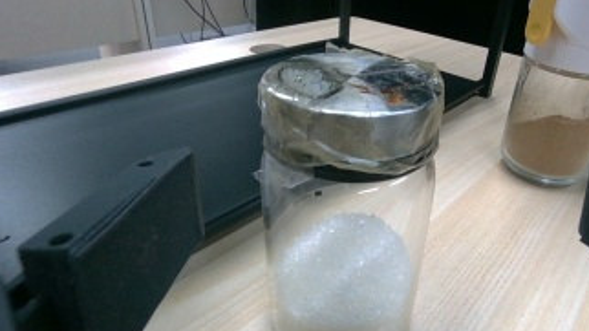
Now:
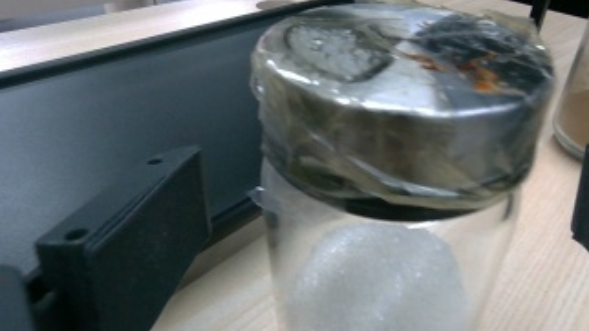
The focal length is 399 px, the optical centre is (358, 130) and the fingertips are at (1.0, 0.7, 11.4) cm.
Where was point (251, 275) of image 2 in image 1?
[247, 264]
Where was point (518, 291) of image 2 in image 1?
[461, 275]
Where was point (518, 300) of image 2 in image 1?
[460, 282]
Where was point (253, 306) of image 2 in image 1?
[249, 286]
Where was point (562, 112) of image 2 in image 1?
[507, 138]
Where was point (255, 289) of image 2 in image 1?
[250, 274]
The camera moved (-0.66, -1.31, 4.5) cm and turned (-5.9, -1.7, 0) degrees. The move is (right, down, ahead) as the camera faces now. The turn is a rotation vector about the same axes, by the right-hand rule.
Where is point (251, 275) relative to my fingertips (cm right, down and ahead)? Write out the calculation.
Match in image 1: (247, 264)
Lens distortion: small
Without the rotation = (247, 264) rotated by (5.9, 1.7, 0) degrees = (263, 219)
Shift in y = 219 - 275 = -56 px
Pixels from centre = 219 - 130 = 89 px
Depth = (focal length * move down - pixels from centre * move ahead) / shift = (399 * (-1.31) - 89 * 4.5) / (-56) = (-522.69 - 400.5) / (-56) = -923.19 / (-56) = 16.5 cm
Right of the camera = (x - centre x) * depth / focal length = (251 - 358) * 16.5 / 399 = -4.4 cm
Down from the camera = (y - centre y) * depth / focal length = (275 - 130) * 16.5 / 399 = 6.0 cm
From the fingertips = (right, down, depth) - fingertips = (-4.4, 6.0, 16.5) - (1.0, 0.7, 11.4) = (-5.4, 5.3, 5.1) cm
Between the fingers? no
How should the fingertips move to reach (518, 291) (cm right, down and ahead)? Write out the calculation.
Match in image 1: (461, 275)
Lens distortion: small
Without the rotation = (461, 275) rotated by (5.9, 1.7, 0) degrees = (470, 231)
Shift in y = 231 - 291 = -60 px
Pixels from centre = 231 - 130 = 101 px
Depth = (focal length * move down - pixels from centre * move ahead) / shift = (399 * (-1.31) - 101 * 4.5) / (-60) = (-522.69 - 454.5) / (-60) = -977.19 / (-60) = 16.3 cm
Right of the camera = (x - centre x) * depth / focal length = (518 - 358) * 16.3 / 399 = 6.5 cm
Down from the camera = (y - centre y) * depth / focal length = (291 - 130) * 16.3 / 399 = 6.6 cm
From the fingertips = (right, down, depth) - fingertips = (6.5, 6.6, 16.3) - (1.0, 0.7, 11.4) = (5.5, 5.9, 4.9) cm
Between the fingers? no
